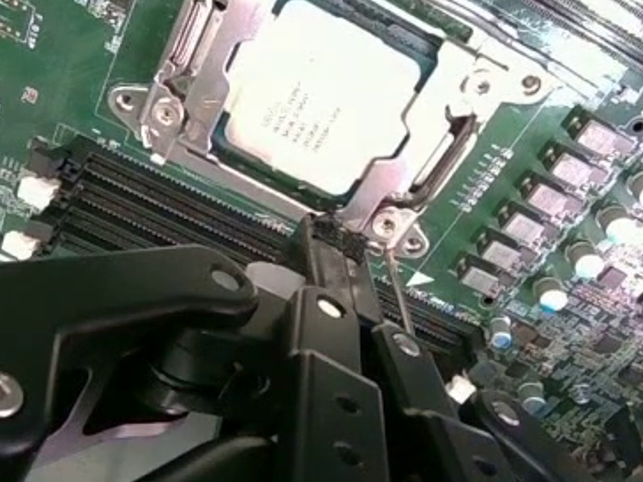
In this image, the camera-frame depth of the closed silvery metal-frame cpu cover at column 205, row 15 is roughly 0.18 metres.
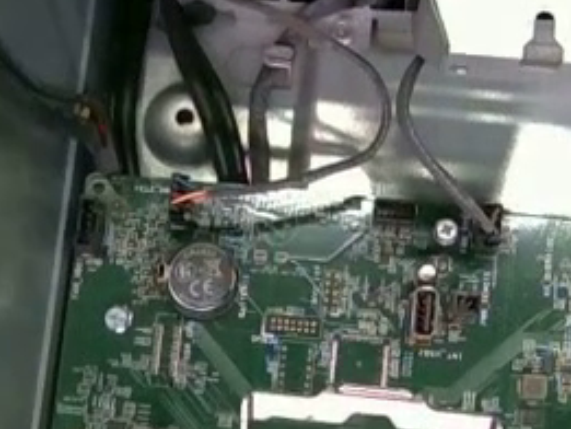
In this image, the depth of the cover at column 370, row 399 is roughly 0.20 metres.
